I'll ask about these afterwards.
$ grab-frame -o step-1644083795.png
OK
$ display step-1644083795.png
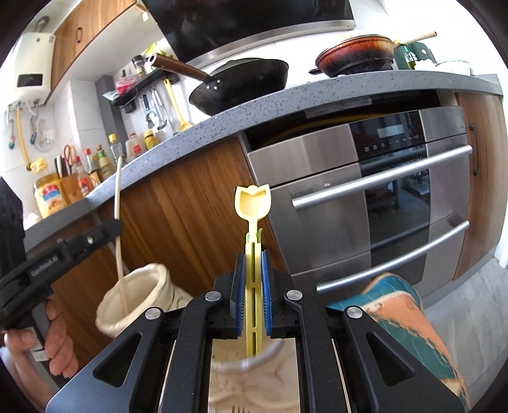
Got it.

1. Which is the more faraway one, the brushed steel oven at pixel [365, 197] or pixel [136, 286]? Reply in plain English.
Comparing the brushed steel oven at pixel [365, 197] with pixel [136, 286], the object at greater depth is the brushed steel oven at pixel [365, 197].
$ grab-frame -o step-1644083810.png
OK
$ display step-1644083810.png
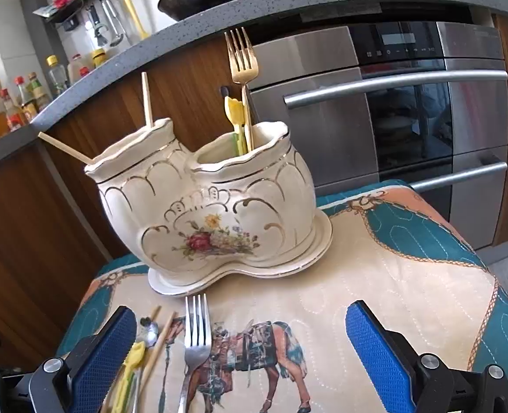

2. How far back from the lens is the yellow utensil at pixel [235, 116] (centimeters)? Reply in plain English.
The distance from the camera to the yellow utensil at pixel [235, 116] comes out to 22.4 cm.
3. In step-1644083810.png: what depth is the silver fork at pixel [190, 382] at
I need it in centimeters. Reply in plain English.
The silver fork at pixel [190, 382] lies at roughly 16.4 cm from the camera.
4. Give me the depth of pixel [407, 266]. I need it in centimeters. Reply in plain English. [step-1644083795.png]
The depth of pixel [407, 266] is 38.6 cm.
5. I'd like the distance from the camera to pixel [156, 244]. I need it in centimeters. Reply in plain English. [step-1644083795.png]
Looking through the camera, pixel [156, 244] is about 44.6 cm away.
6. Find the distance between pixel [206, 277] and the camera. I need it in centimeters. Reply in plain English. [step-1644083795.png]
From the lens, pixel [206, 277] is about 46.4 cm away.
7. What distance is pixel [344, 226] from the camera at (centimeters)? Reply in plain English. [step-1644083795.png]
The distance from the camera to pixel [344, 226] is 37.9 cm.
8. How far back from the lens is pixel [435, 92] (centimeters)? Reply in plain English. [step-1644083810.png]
Along the camera's viewing axis, pixel [435, 92] is 40.3 cm out.
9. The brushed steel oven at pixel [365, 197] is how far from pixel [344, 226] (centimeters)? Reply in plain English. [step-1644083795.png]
Straight-line distance, pixel [344, 226] to the brushed steel oven at pixel [365, 197]: 7.7 cm.
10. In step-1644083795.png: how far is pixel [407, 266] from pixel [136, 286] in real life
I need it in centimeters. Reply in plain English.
The distance from pixel [136, 286] to pixel [407, 266] is 57.7 cm.
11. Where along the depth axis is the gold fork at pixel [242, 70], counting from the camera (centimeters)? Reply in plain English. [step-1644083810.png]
The gold fork at pixel [242, 70] sits 23.7 cm from the camera.
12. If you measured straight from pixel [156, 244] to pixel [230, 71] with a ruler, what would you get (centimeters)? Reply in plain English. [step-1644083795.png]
As the crow flies, pixel [156, 244] to pixel [230, 71] is 49.6 cm.
